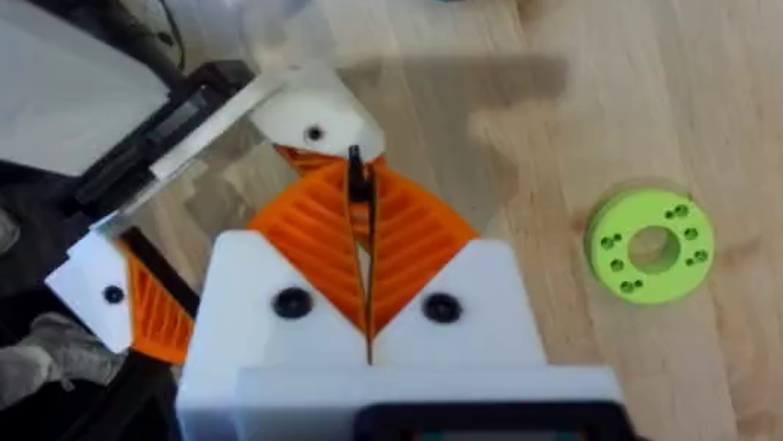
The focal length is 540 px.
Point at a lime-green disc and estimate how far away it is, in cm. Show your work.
Position in the image: (656, 283)
Endpoints: (585, 246), (714, 246)
Span in the image = 714 − 585 = 129 px
Real span ≈ 9.2 cm
Depth = focal length × real span / span in the image = 540 × 9.2 / 129 = 38.5 cm
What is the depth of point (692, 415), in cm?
44.5
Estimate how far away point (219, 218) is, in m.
0.443
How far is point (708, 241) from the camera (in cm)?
39.8
